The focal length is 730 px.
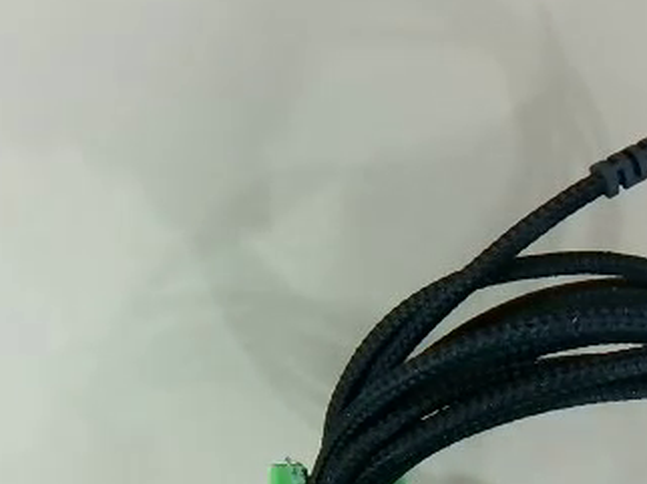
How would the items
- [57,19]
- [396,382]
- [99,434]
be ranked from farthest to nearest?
1. [99,434]
2. [57,19]
3. [396,382]

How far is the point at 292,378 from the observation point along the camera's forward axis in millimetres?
222

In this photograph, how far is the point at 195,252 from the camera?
0.701 feet

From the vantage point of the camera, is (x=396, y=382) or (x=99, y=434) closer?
(x=396, y=382)

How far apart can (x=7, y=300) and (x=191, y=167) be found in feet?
0.243

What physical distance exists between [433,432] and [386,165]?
102mm

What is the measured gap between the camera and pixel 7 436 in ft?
0.740

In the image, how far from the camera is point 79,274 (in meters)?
0.215

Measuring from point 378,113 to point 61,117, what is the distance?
3.66 inches

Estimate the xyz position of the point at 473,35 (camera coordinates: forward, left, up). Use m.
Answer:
(0.202, -0.043, 0.060)

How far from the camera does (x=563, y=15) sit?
200 millimetres

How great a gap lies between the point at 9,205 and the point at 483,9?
0.501ft

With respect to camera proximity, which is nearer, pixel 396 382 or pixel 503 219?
pixel 396 382

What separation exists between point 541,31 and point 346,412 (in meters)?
0.132

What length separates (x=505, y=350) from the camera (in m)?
0.122

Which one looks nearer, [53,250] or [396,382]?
[396,382]

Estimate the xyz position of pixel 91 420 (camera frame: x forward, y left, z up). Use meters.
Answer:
(0.225, 0.076, -0.057)

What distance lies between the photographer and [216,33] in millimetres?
201

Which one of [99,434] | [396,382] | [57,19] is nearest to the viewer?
[396,382]

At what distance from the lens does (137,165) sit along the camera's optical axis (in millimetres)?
208

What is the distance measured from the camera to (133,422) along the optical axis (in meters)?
0.225

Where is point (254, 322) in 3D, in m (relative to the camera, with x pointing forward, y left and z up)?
(0.218, 0.021, -0.024)
